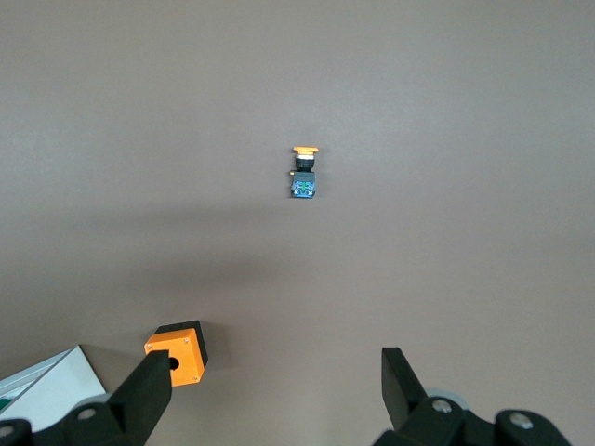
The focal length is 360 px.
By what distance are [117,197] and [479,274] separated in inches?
24.06

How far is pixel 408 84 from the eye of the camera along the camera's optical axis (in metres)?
0.552

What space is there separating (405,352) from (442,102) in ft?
1.389

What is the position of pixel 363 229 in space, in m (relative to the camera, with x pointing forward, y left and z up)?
(0.591, -0.105, -0.009)

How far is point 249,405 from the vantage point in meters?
0.641

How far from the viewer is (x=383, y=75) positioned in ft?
1.803

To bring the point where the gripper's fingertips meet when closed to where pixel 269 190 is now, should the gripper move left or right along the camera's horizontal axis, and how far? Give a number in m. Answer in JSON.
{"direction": "left", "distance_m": 0.038}

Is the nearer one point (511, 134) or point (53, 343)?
point (511, 134)

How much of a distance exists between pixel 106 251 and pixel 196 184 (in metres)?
0.188

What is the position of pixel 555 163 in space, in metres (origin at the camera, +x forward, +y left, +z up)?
(0.577, -0.414, 0.098)

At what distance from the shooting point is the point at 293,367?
63.0 centimetres

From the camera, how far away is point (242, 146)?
1.851 ft

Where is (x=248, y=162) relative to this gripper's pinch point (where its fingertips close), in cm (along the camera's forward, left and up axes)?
(40.5, 7.0, 15.8)

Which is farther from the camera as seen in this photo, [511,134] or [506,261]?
[506,261]

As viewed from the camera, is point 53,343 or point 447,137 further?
point 53,343

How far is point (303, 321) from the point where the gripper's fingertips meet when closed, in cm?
46.5

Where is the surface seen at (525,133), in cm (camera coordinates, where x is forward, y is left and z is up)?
(56.8, -36.0, 14.5)

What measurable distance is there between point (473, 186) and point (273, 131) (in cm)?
33.4

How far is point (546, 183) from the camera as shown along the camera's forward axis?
58.3 centimetres

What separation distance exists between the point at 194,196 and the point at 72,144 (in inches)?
8.08

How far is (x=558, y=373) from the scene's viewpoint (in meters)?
0.642

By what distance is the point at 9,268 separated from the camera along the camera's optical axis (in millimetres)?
587

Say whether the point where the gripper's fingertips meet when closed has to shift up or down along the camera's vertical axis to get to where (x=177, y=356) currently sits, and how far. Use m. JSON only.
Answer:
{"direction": "down", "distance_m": 0.145}

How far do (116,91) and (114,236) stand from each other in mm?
227

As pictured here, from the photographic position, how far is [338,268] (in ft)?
1.972
